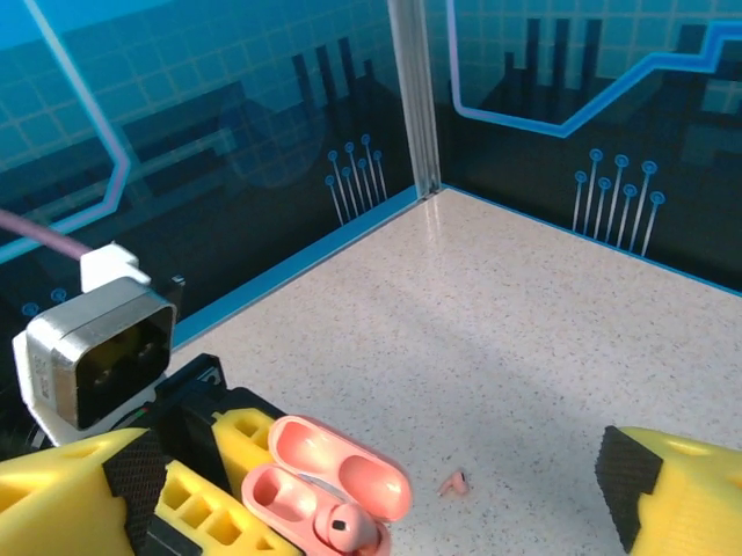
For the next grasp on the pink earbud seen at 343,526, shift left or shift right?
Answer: left
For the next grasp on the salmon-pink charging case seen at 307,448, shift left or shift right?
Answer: left
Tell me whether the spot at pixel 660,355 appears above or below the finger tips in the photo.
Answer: above
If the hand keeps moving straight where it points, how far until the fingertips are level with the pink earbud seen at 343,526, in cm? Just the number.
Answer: 3.4
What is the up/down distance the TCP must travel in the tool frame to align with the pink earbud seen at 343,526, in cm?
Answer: down: 7.2
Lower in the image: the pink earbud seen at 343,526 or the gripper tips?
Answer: the pink earbud seen at 343,526
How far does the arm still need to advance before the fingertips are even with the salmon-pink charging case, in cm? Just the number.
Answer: 6.2
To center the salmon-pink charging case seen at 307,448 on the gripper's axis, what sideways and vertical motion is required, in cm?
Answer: left: 2.7, down: 6.5
